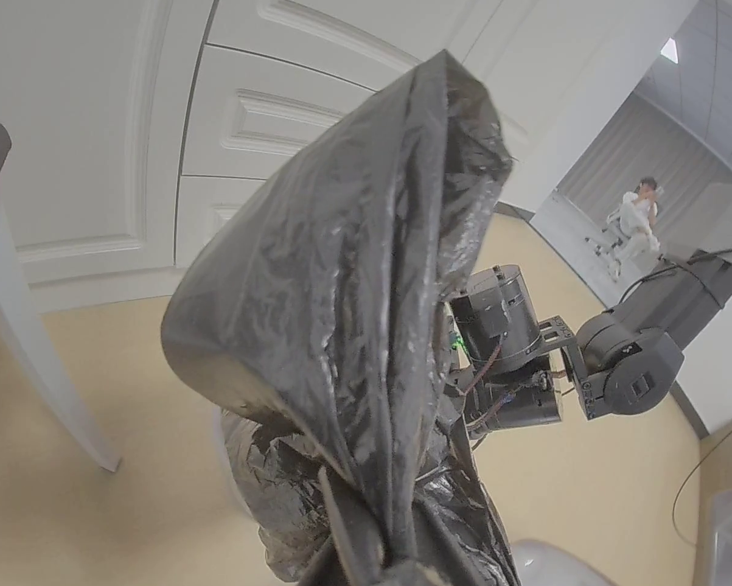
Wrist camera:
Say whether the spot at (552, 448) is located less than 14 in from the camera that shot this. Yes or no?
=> No.
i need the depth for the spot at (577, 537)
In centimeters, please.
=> It's 52.4 cm away.
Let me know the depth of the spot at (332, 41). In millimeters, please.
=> Estimated at 374 mm.
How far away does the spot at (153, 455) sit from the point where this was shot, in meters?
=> Close to 0.372 m.
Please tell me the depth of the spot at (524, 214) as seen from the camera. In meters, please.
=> Roughly 2.243 m.
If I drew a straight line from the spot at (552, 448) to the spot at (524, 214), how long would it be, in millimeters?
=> Estimated: 1986 mm.
